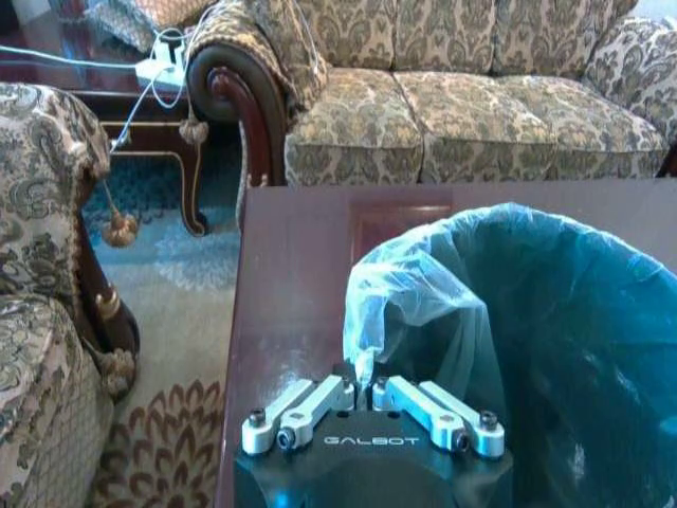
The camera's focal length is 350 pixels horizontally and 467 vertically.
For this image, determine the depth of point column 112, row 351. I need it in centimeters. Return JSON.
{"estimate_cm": 91.0}

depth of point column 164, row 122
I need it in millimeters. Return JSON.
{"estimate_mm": 1212}

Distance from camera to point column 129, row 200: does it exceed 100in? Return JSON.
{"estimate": false}

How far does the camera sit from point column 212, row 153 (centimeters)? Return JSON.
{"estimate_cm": 134.8}

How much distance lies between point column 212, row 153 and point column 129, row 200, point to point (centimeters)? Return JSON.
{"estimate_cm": 55.8}

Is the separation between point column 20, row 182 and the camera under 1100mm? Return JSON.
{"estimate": true}

